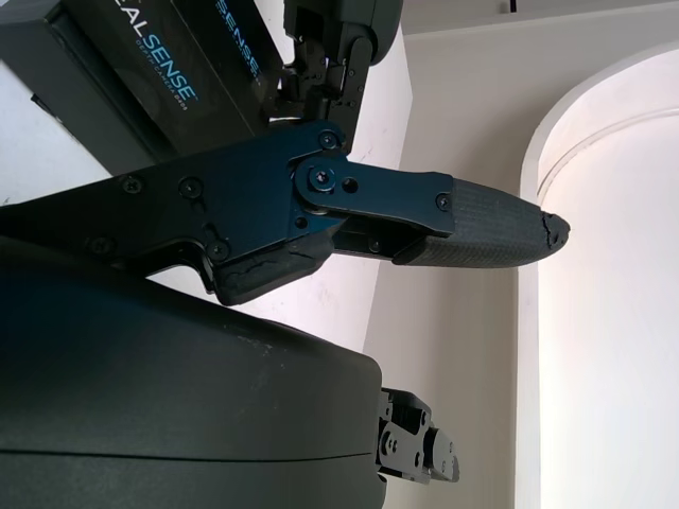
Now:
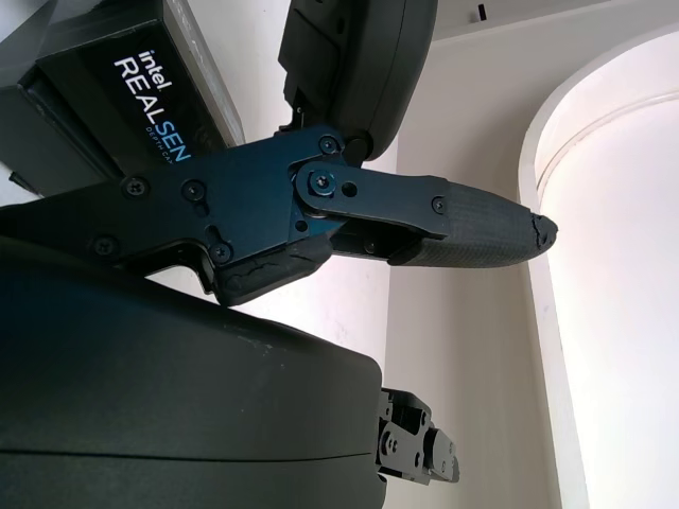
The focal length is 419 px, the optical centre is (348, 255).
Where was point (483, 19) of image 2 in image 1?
[513, 11]
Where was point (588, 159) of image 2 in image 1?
[594, 164]
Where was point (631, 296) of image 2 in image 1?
[615, 301]
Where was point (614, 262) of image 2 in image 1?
[604, 267]
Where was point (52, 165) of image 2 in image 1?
[68, 95]
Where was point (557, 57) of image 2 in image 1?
[579, 60]
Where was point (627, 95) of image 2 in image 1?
[642, 105]
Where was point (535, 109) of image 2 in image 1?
[549, 109]
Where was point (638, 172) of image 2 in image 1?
[641, 182]
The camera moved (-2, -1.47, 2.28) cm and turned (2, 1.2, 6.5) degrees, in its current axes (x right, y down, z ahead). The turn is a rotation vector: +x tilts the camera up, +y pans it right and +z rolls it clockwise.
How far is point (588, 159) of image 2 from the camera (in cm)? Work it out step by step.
In image 1: (594, 164)
Lens distortion: small
Without the rotation = (594, 164) rotated by (-2, -1.2, -6.5) degrees = (570, 154)
Parallax in x = 570 − 588 = -18 px
Pixels from centre = 570 − 348 = 222 px
Depth = (focal length × move right − pixels from centre × move ahead) ÷ parallax = (419 × (-2) − 222 × 2.28) ÷ (-18) = (-838 − 506.16) ÷ (-18) = -1344.16 ÷ (-18) = 74.7 cm
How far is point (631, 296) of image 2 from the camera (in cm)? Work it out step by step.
In image 1: (615, 301)
Lens distortion: small
Without the rotation = (615, 301) rotated by (-2, -1.2, -6.5) degrees = (608, 285)
Parallax in x = 608 − 631 = -23 px
Pixels from centre = 608 − 348 = 260 px
Depth = (focal length × move right − pixels from centre × move ahead) ÷ parallax = (419 × (-2) − 260 × 2.28) ÷ (-23) = (-838 − 592.8) ÷ (-23) = -1430.8 ÷ (-23) = 62.2 cm
